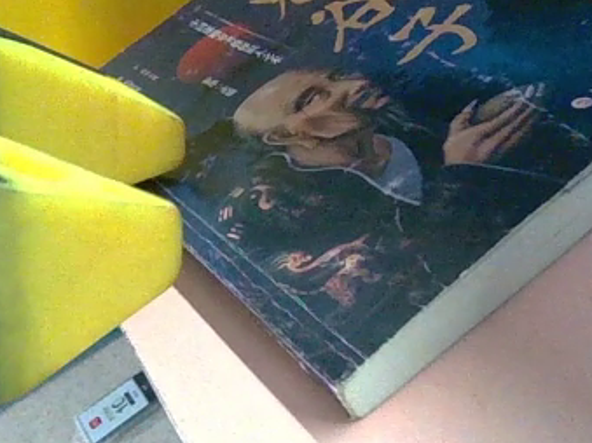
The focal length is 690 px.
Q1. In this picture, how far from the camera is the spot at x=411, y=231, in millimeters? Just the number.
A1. 160

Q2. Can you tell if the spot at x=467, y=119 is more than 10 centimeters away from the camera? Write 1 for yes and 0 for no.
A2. 1

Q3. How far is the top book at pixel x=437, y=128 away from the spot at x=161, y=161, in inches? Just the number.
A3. 3.1

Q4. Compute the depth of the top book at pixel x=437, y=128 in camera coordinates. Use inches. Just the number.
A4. 7.3

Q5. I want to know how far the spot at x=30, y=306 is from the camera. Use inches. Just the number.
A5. 3.9

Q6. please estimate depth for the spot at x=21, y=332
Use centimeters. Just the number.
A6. 9.8

